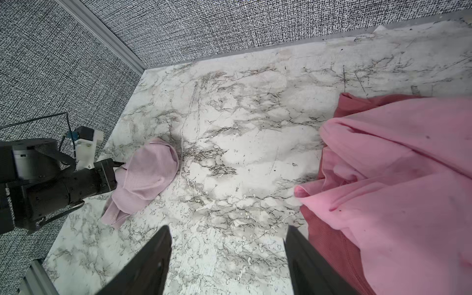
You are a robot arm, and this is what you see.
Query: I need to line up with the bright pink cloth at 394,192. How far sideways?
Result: right: 0.149 m
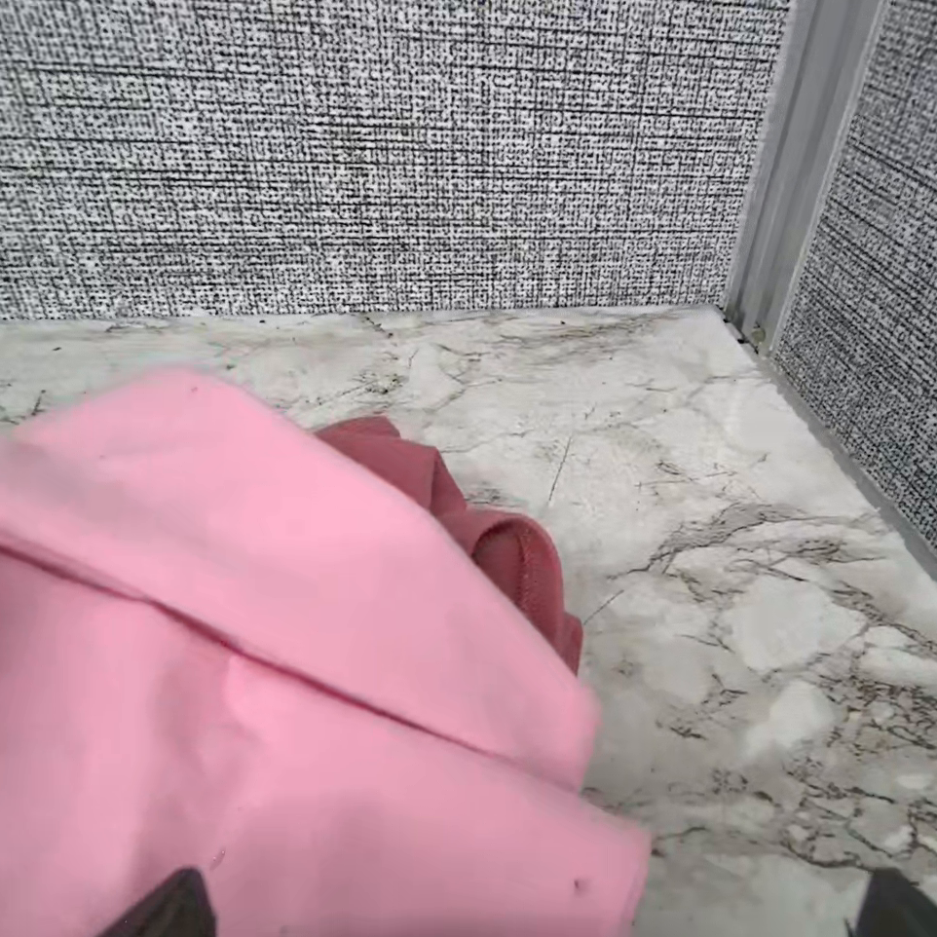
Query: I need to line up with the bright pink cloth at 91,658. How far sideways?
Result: left: 0.086 m
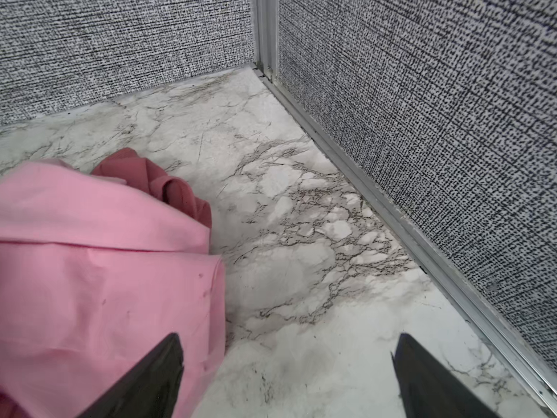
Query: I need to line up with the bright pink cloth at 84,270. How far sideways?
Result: left: 0.141 m
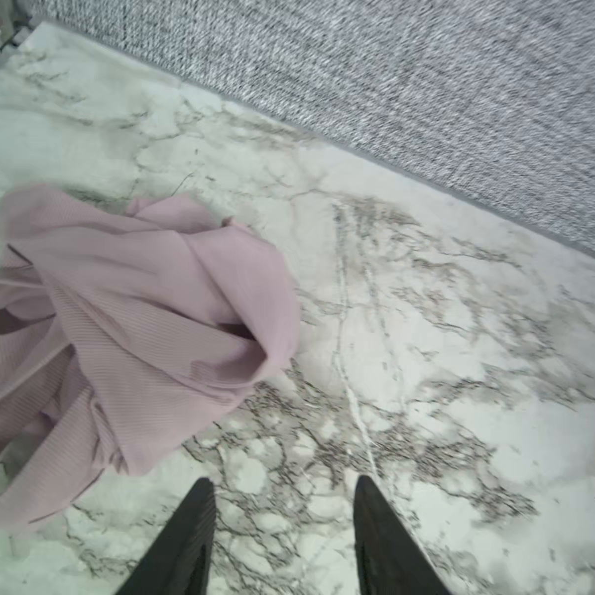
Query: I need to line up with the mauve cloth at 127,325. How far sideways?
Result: left: 0.077 m
